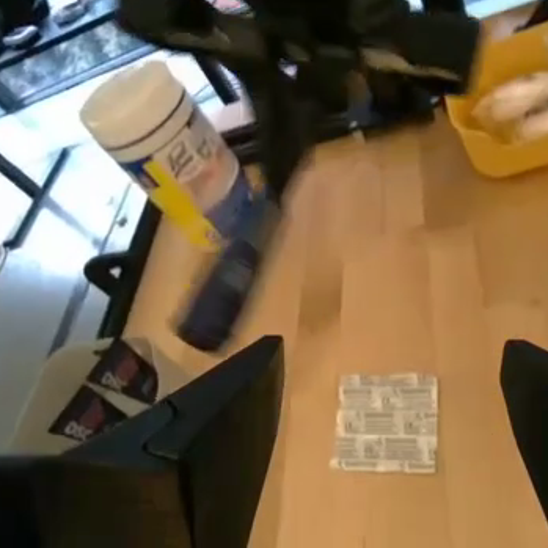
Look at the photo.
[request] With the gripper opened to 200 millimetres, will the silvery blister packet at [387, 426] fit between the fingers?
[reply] yes
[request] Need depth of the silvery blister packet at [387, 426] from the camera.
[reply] I'd say 42.8 centimetres.
